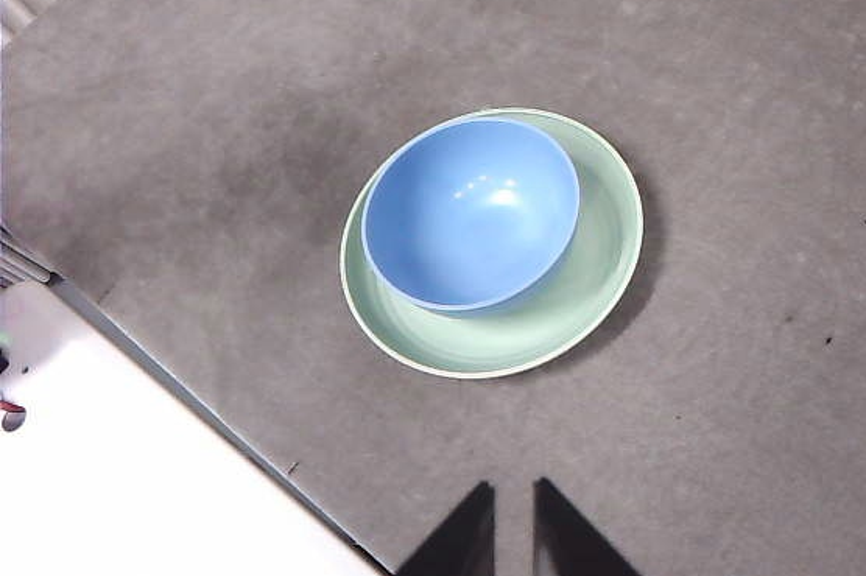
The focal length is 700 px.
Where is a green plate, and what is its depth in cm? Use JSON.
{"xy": [492, 344], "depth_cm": 43.4}
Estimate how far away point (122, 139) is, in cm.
59.4
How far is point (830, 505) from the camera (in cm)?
36.9
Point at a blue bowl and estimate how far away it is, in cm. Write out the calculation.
Pixel: (472, 204)
Endpoints: (394, 289), (548, 135)
Span in pixels = √((548 − 394)² + (289 − 135)²) = 218 px
Physical span ≈ 13.3 cm
Depth = focal length × physical span / span in pixels = 700 × 13.3 / 218 = 42.7 cm
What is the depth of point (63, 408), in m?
0.49
